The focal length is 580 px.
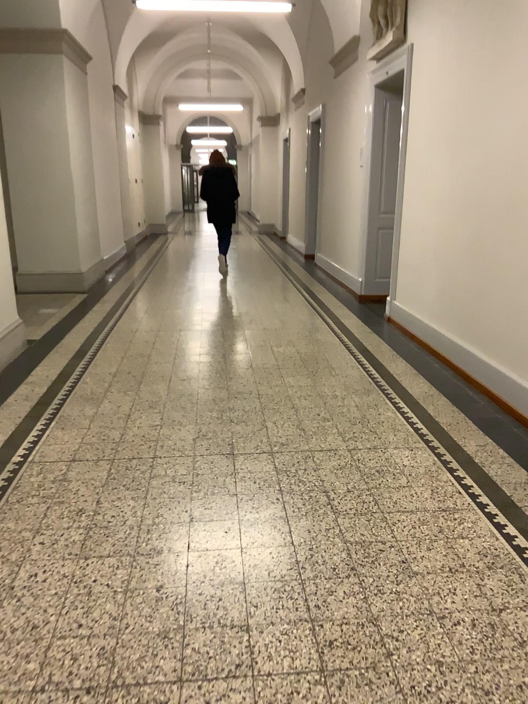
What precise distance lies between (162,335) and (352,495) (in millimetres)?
2834

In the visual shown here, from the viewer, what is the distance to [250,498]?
2527 millimetres

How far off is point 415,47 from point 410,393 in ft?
9.61

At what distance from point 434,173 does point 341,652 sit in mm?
3833

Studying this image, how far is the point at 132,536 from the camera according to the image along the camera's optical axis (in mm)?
2248

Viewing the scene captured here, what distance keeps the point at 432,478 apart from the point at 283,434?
0.83 meters

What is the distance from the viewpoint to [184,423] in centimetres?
328

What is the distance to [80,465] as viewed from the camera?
2807 mm

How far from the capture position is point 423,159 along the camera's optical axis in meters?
4.69

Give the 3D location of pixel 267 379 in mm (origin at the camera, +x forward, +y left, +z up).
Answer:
(3986, -27, -242)

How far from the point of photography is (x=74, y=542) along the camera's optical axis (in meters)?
2.21

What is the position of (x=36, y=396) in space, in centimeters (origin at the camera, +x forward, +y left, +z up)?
(366, 143, -33)

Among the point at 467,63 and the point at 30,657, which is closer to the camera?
the point at 30,657

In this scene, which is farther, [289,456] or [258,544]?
[289,456]

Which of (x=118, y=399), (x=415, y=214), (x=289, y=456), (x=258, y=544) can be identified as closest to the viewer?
(x=258, y=544)

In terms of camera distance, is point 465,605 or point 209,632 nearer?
point 209,632

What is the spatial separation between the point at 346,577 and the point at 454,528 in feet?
1.79

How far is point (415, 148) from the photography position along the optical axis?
4.74 metres

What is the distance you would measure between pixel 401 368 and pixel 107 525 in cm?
254

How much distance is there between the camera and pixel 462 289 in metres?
4.17

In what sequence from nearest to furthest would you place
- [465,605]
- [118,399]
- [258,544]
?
[465,605] < [258,544] < [118,399]

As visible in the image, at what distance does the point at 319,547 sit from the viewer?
2.18 m

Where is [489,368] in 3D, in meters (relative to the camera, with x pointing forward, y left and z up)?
(3.66, -1.43, -0.15)
